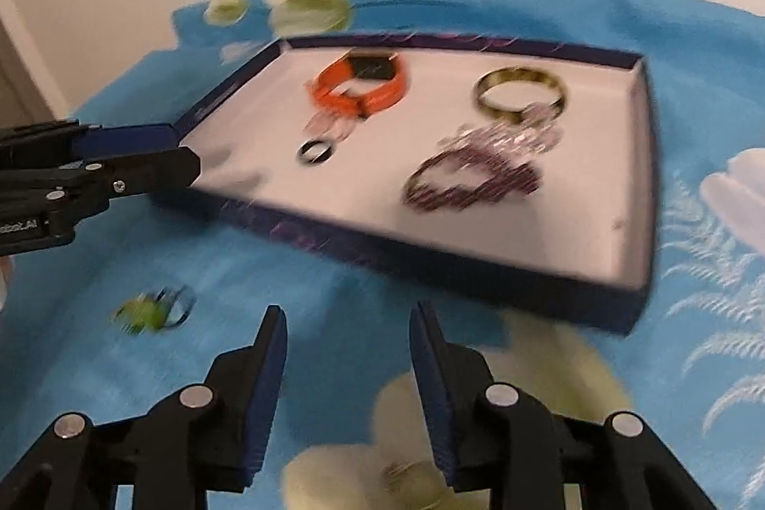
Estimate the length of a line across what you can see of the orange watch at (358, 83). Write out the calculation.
Actual size ≈ 6.8 cm
Edges: (315, 103), (403, 64)
Size in the image = √((403 − 315)² + (103 − 64)²) = 96 px
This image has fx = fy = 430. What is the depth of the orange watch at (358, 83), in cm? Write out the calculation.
Depth = focal length × actual size ÷ size in the image = 430 × 6.8 ÷ 96 = 30.5 cm
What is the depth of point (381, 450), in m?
0.134
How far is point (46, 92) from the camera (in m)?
1.097
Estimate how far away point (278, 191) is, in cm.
25.0
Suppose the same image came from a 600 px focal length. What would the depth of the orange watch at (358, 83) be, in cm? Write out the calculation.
Depth = focal length × actual size ÷ size in the image = 600 × 6.8 ÷ 96 = 42.5 cm
